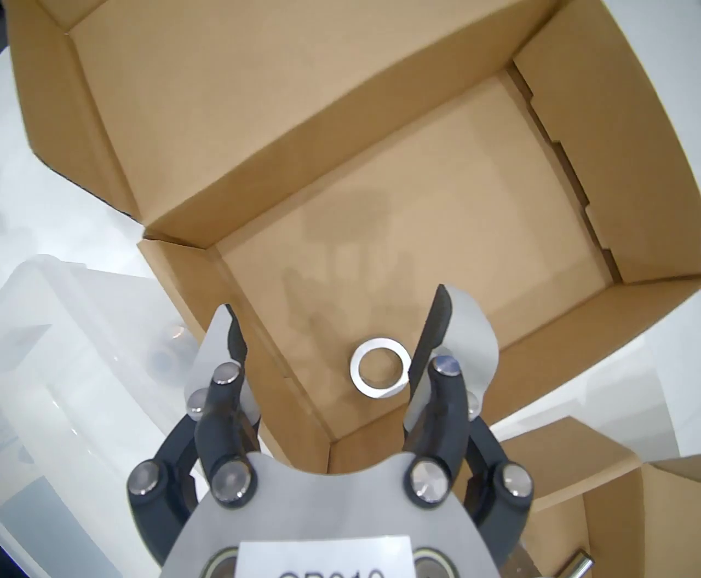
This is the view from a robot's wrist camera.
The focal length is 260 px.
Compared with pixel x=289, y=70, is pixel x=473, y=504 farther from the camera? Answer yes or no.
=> no
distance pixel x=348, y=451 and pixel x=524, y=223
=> That's roughly 23.5 centimeters.
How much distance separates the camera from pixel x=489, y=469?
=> I'd estimate 7.3 centimeters.
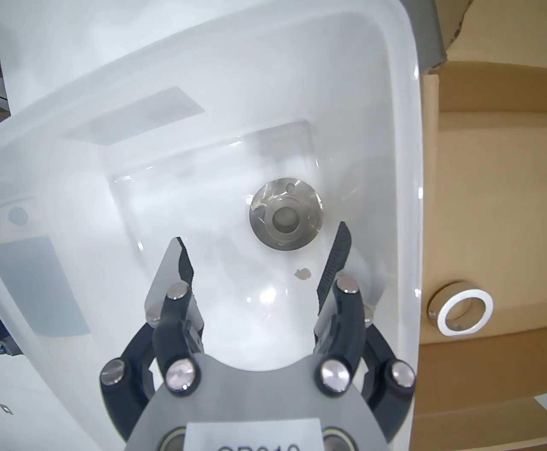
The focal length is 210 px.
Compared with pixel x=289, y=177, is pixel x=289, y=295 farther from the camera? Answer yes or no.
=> yes
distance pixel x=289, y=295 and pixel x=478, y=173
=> That's roughly 18.6 centimeters.
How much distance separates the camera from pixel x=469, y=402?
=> I'd estimate 13.7 centimeters.
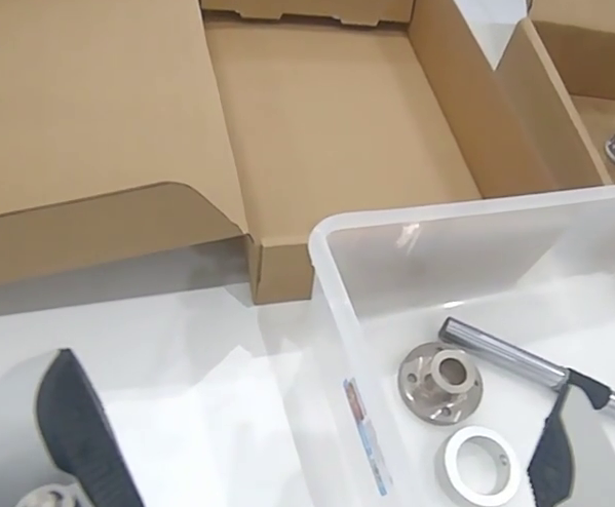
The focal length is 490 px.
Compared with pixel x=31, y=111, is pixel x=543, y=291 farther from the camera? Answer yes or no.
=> yes
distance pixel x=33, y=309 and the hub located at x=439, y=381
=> That's roughly 25.6 centimeters.
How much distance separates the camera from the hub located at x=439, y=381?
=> I'd estimate 29.4 centimeters.
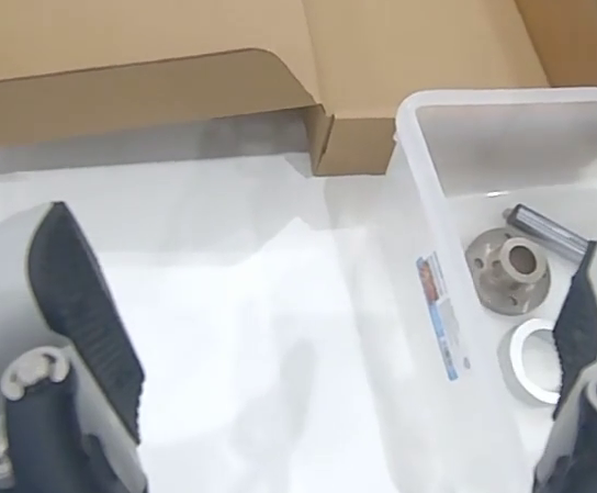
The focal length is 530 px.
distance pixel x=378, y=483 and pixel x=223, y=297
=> That's roughly 12.9 centimeters.
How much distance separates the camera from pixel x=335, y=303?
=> I'd estimate 30.8 centimeters.
